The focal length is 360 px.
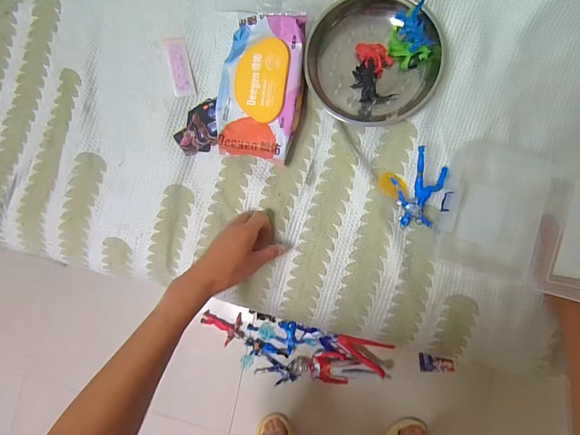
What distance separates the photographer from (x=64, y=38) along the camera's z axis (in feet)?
1.877

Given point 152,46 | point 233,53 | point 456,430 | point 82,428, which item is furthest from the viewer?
point 456,430

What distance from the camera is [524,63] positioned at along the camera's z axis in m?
0.494

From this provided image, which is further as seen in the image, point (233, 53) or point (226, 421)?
point (226, 421)

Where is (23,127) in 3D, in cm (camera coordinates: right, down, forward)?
(-42.9, -14.5, 57.4)

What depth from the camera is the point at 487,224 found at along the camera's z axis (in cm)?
48.9

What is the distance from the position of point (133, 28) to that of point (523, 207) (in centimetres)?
62.7

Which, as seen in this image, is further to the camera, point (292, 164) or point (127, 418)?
point (292, 164)

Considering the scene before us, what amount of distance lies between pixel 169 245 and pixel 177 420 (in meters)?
0.574

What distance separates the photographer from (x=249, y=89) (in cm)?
49.3

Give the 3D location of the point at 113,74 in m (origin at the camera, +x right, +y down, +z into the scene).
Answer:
(-0.277, -0.224, 0.558)

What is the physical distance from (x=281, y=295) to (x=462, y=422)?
25.07 inches

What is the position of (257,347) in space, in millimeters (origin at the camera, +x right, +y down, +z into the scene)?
(-84, 335, 921)

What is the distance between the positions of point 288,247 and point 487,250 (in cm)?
27.3

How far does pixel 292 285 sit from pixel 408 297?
0.166 meters

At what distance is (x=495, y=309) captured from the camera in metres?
0.483

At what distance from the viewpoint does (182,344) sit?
900 mm

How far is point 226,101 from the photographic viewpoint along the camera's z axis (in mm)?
505

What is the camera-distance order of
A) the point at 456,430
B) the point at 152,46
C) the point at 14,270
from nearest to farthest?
1. the point at 152,46
2. the point at 456,430
3. the point at 14,270

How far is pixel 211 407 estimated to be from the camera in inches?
35.65

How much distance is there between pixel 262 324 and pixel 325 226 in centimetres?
49.9

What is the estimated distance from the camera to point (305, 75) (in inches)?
19.85

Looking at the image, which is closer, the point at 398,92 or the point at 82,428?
the point at 82,428
